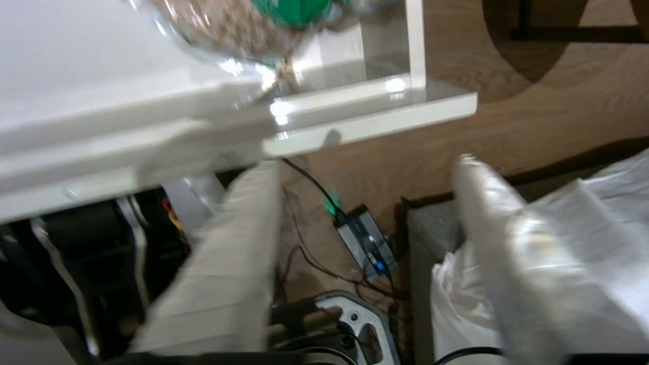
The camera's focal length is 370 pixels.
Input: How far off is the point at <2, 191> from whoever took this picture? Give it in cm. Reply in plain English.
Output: From where the picture was taken, the point at <2, 191> is about 29.7 cm away.
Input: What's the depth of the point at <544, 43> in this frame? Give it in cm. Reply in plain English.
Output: Seen from the camera, the point at <544, 43> lies at a depth of 97.6 cm.
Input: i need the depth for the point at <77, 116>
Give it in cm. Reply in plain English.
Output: From where the picture was taken, the point at <77, 116> is about 44.4 cm away.
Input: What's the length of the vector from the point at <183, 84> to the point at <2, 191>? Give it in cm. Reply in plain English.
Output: The estimated distance from the point at <2, 191> to the point at <183, 84> is 21.5 cm.
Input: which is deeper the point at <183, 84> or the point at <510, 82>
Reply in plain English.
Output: Comparing the point at <510, 82> and the point at <183, 84>, the more distant object is the point at <510, 82>.
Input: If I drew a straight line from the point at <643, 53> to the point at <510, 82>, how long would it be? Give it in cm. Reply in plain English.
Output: Measured point to point, the point at <643, 53> and the point at <510, 82> are 45.0 cm apart.
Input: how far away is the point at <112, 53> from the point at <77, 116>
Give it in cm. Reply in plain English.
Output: The segment joining the point at <77, 116> and the point at <112, 53> has a length of 8.6 cm.
